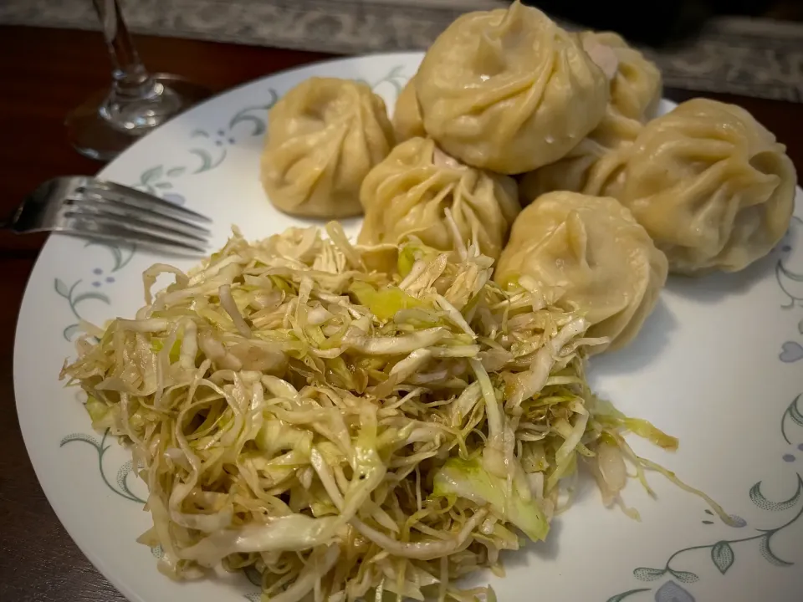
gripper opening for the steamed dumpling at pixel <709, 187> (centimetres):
5.9
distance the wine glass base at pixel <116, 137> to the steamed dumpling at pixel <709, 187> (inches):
10.0
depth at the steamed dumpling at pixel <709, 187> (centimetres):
32.8
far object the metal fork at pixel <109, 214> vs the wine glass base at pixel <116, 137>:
wine glass base
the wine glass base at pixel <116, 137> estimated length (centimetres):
6.5
